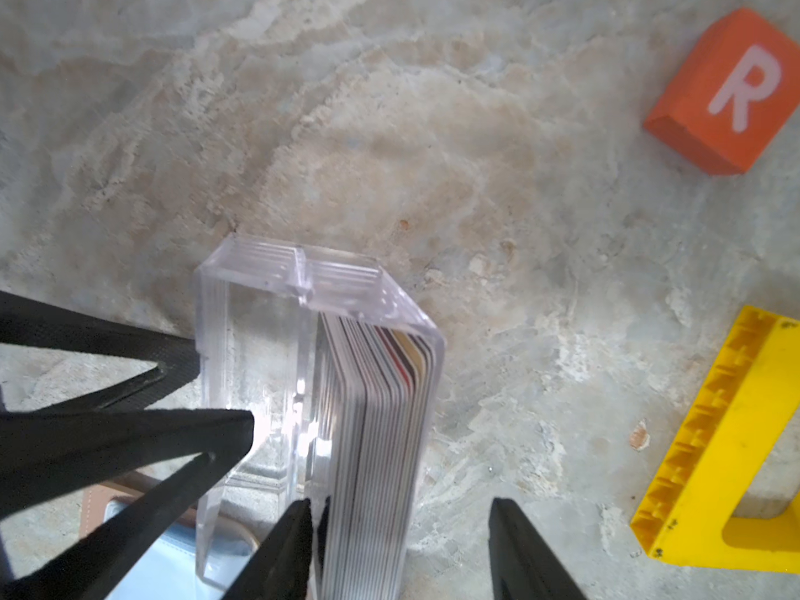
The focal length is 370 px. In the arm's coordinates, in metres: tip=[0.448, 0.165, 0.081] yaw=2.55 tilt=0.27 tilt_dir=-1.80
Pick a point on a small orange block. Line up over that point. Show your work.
Small orange block: at (747, 75)
Spot straight below the gripper: (395, 523)
Gap right in the picture ≈ 0.094 m
Gap up in the picture ≈ 0.107 m
Picture right, in the arm's axes = (cos(yaw), sin(yaw)) = (cos(2.55), sin(2.55)) = (-0.830, 0.558)
Picture up, in the arm's axes = (-sin(yaw), cos(yaw)) = (-0.558, -0.830)
Move = gap right · picture right + gap up · picture up = 0.094 · (-0.830, 0.558) + 0.107 · (-0.558, -0.830) = (-0.138, -0.036) m
New position = tip + move = (0.448, 0.165) + (-0.138, -0.036) = (0.310, 0.129) m
Length of the move = √((-0.138)² + (-0.036)²) = 0.143 m
Lined up to begin with (within 0.02 m)? 0.143 ≥ 0.02, so no
